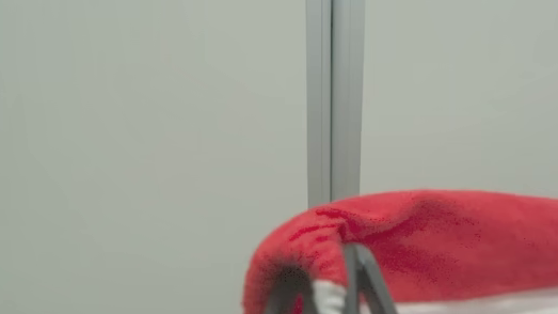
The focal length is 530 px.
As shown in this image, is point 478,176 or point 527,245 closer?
point 527,245

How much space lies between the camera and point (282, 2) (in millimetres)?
613

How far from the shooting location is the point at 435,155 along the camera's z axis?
672 mm

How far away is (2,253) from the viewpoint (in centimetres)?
56.2

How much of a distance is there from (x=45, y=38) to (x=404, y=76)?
396 mm

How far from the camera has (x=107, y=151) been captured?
581mm

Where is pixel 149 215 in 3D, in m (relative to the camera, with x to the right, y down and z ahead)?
(-0.140, 0.065, 0.595)

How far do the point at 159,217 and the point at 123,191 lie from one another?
1.83 inches

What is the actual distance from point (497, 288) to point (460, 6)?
59.8 cm

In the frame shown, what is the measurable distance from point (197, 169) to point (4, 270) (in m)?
0.223

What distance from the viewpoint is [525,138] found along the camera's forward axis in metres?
0.701

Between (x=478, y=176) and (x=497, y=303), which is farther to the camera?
(x=478, y=176)

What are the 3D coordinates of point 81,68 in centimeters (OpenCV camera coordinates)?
(-19.7, -8.7, 57.2)

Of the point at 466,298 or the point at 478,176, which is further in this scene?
the point at 478,176

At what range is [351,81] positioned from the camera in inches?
25.05

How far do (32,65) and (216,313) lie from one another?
12.84 inches

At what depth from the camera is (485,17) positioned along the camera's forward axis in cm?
67.1

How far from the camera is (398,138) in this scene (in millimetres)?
657

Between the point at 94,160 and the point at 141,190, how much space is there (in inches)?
2.19

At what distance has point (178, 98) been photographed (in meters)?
0.595

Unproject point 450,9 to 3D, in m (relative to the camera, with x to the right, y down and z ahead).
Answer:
(0.216, -0.185, 0.659)
